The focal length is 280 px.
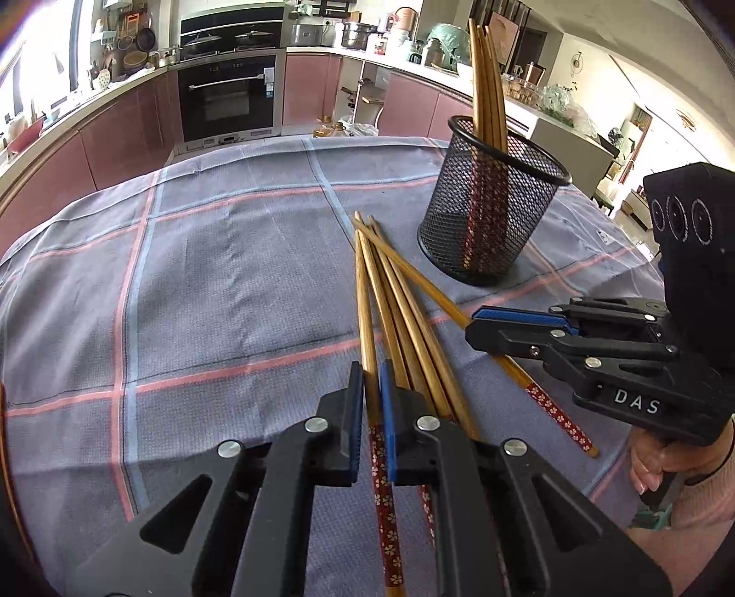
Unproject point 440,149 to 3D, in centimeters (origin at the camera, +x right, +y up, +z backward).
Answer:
(8.8, 18.1, -30.8)

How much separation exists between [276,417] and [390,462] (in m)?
0.064

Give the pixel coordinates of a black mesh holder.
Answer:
[492,206]

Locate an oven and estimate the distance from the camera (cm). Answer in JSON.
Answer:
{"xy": [230, 96], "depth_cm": 147.5}

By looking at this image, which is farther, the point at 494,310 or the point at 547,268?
the point at 547,268

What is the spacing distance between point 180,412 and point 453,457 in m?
0.115

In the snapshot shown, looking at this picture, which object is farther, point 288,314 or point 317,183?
point 317,183

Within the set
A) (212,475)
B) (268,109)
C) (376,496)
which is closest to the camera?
(212,475)

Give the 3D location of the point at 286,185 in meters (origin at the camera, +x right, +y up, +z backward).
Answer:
(-0.069, 0.093, -0.218)

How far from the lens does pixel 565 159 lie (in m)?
0.595

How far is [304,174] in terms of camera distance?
233mm

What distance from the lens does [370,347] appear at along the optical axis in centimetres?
13.0

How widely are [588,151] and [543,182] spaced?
0.869m

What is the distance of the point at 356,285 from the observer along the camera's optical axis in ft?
0.537

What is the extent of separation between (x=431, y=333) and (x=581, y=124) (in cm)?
114.3

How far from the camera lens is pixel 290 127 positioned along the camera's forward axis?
74.67 inches

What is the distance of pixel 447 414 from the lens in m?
0.115

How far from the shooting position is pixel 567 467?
0.348 feet

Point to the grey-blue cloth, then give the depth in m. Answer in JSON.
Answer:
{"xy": [207, 275], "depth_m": 0.150}

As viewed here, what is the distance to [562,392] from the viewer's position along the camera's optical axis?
0.449 feet
